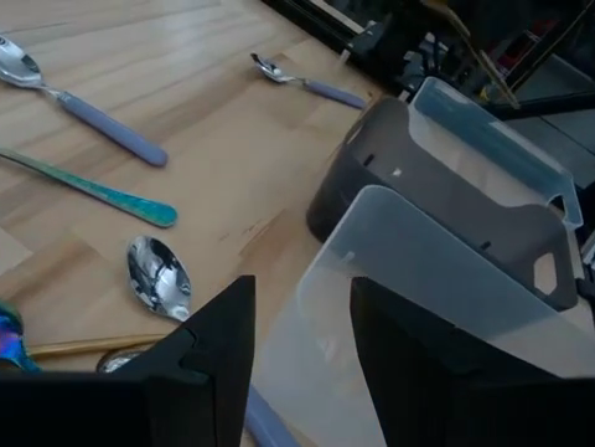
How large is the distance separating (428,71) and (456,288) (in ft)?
1.459

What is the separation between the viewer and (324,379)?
255 mm

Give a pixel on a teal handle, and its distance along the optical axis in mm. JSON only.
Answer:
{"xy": [73, 180], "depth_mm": 259}

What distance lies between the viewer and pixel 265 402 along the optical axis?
0.225 metres

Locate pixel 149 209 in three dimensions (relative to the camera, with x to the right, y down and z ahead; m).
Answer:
(-0.103, -0.010, 0.273)

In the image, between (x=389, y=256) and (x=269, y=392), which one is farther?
(x=389, y=256)

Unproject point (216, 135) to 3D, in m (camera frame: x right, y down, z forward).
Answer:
(-0.074, -0.080, 0.362)

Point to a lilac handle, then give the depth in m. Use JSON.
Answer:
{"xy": [115, 130], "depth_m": 0.298}

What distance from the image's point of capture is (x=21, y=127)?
0.269m

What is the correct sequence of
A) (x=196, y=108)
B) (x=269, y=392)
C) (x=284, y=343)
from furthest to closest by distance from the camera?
(x=196, y=108) > (x=284, y=343) > (x=269, y=392)

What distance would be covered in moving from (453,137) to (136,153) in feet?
1.551

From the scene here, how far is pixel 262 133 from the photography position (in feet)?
1.301

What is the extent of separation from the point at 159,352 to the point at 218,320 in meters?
0.014

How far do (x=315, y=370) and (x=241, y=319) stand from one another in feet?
0.641

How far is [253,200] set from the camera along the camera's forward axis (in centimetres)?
33.0

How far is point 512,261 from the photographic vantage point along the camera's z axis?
37.9 cm

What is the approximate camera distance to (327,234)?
327 millimetres

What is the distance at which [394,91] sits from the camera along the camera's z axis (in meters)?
0.622

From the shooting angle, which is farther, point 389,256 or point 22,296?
point 389,256
